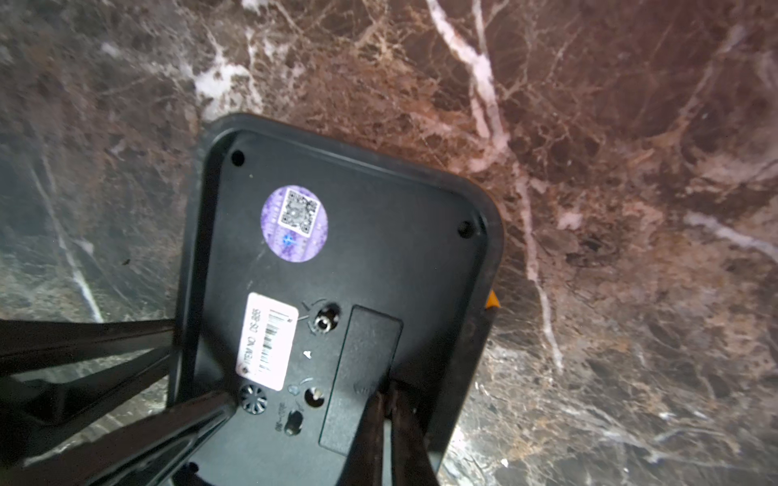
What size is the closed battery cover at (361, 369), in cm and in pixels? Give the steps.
Real size ≈ 5.3 cm
Opposite edges: (337, 452), (378, 314)
Size in the image = sqrt((378 - 337)^2 + (452 - 314)^2) = 144 px
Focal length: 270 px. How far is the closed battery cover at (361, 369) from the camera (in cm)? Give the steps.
Distance from the camera = focal length * real size / size in the image = 270 * 5.3 / 144 = 9.9 cm
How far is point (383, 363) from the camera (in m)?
0.093
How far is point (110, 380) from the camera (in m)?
0.112
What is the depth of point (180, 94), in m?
0.125
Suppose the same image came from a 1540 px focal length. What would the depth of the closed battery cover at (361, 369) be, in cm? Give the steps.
Distance from the camera = focal length * real size / size in the image = 1540 * 5.3 / 144 = 56.7 cm
